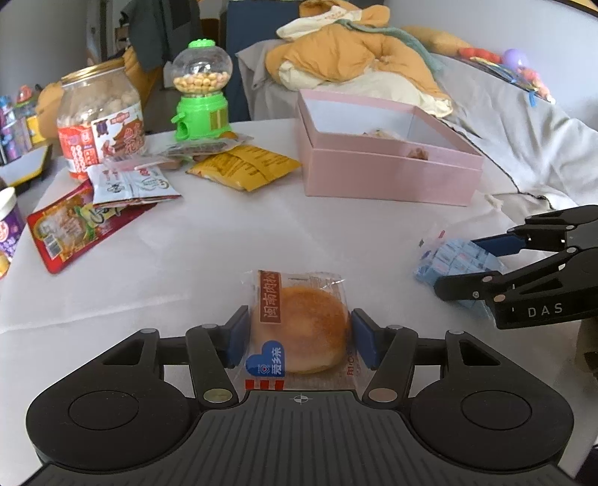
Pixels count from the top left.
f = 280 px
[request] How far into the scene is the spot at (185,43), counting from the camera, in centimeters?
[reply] about 98.6 cm
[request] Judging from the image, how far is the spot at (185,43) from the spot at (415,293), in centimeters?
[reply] about 142.7 cm
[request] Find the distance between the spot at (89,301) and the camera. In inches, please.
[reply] about 6.0 in
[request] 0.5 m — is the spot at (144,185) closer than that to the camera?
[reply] yes
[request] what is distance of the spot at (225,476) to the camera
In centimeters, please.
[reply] about 3.6 cm
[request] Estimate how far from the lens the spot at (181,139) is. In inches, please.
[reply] about 13.6 in
